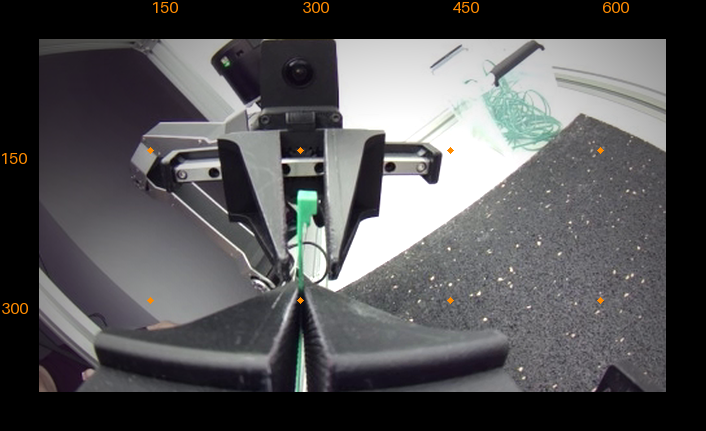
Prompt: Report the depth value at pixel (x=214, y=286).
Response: It's 1.468 m away.

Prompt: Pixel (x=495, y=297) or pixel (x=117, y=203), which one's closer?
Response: Should be pixel (x=495, y=297).

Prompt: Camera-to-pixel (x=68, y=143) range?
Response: It's roughly 0.949 m from the lens.

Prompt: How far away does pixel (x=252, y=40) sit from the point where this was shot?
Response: Somewhere near 0.198 m.

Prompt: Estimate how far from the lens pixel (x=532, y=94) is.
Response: I'd estimate 0.383 m.

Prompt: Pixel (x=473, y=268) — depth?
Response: Its depth is about 0.372 m.

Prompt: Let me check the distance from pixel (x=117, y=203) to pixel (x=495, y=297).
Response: Roughly 1.587 m.

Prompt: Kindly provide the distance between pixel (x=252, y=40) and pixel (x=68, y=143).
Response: Best guess: 1.569 m.

